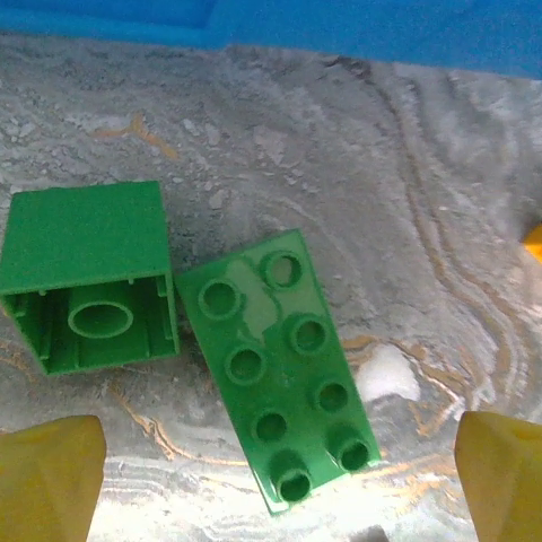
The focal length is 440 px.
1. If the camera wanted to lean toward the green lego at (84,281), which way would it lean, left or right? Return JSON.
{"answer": "left"}
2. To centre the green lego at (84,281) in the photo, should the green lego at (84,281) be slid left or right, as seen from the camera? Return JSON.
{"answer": "right"}
